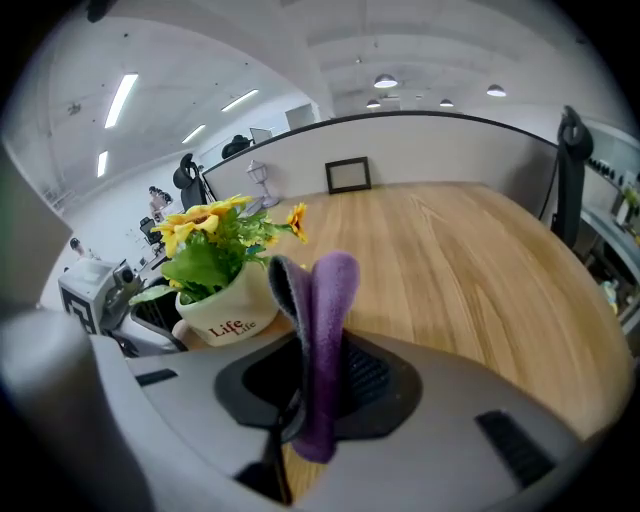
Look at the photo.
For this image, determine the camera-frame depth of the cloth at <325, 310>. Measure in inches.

About 3.6 in.

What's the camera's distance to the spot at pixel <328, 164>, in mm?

About 494 mm.

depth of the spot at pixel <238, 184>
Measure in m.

About 0.606 m.

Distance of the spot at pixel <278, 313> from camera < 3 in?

No.

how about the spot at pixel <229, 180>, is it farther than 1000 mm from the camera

No.

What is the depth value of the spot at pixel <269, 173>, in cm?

About 55.5 cm.

